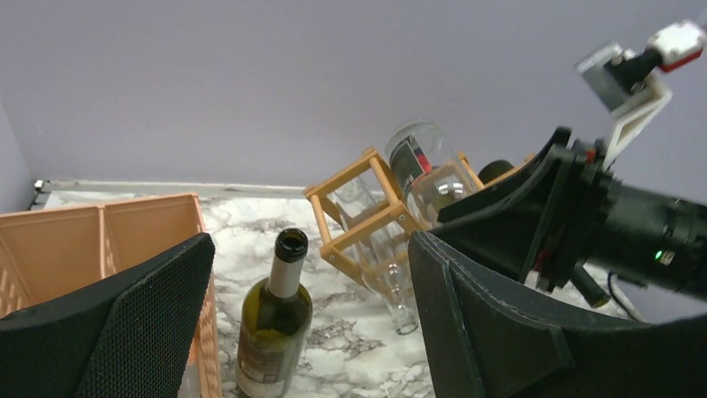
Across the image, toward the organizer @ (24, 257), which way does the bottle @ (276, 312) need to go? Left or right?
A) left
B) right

A) left

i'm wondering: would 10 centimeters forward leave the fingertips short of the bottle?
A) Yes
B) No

B) No

